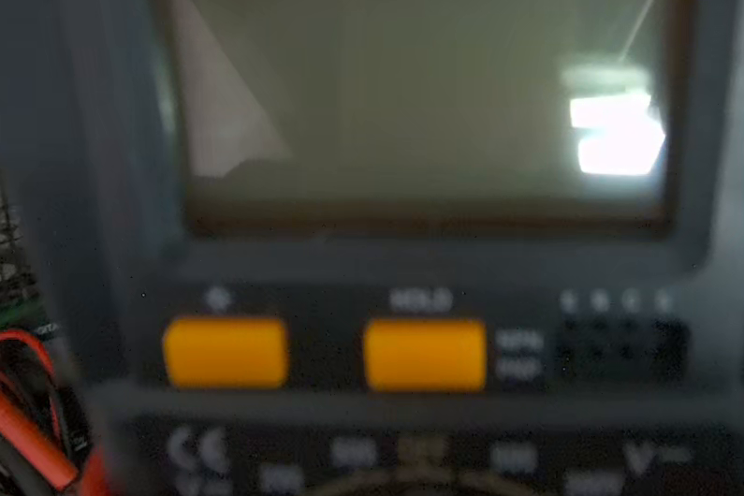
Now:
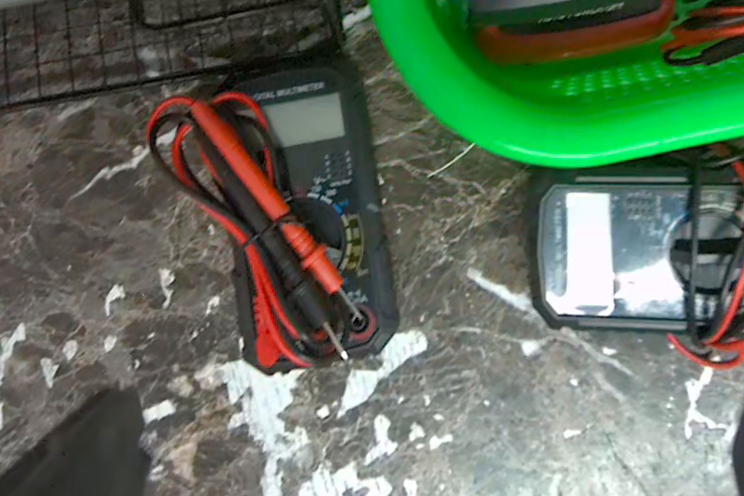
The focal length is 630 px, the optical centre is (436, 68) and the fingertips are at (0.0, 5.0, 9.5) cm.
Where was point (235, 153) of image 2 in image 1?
[3, 420]
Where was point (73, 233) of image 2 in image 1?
out of view
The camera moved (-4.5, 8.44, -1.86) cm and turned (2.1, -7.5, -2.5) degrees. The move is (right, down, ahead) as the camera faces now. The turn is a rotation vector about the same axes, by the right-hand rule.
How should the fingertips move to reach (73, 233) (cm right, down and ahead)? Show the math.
Same point in image 1: out of view, so can't triangulate
Depth by eye ≈ 29.0 cm
Right of the camera ≈ -16.7 cm
Down from the camera ≈ 7.1 cm
From the fingertips = (right, down, depth) - fingertips = (-16.7, 7.1, 29.0) - (0.0, 5.0, 9.5) = (-16.7, 2.1, 19.5) cm
Between the fingers? no
